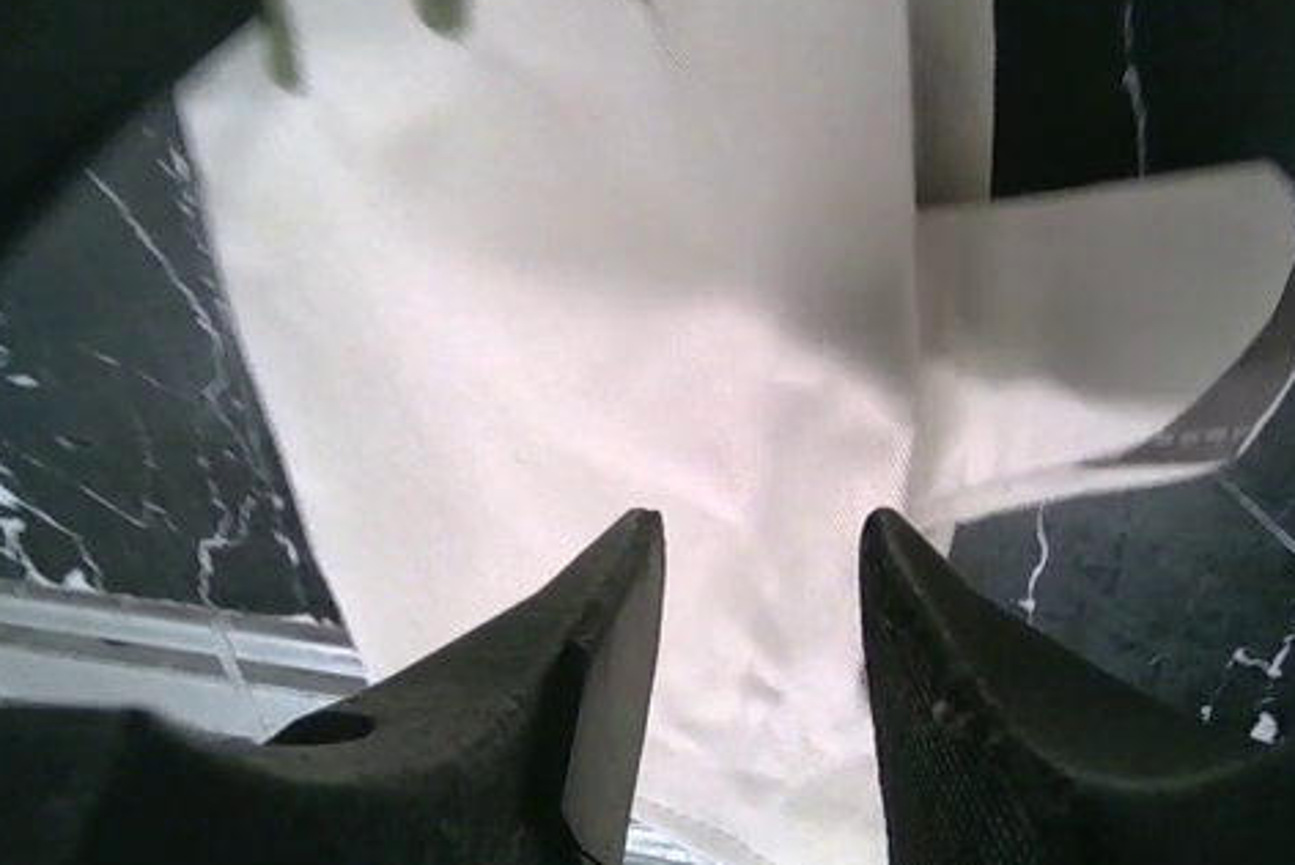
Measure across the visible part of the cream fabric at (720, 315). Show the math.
True size: about 18.8 cm
Endpoints: (237, 315), (1268, 315)
Apparent size = 1268 - 237 = 1031 px
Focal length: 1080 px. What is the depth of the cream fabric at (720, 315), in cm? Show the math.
Depth = focal length * true size / apparent size = 1080 * 18.8 / 1031 = 19.7 cm
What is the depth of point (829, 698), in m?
0.212
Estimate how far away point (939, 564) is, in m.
0.118
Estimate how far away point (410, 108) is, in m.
0.180
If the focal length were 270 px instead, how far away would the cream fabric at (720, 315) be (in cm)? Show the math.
Depth = focal length * true size / apparent size = 270 * 18.8 / 1031 = 4.9 cm
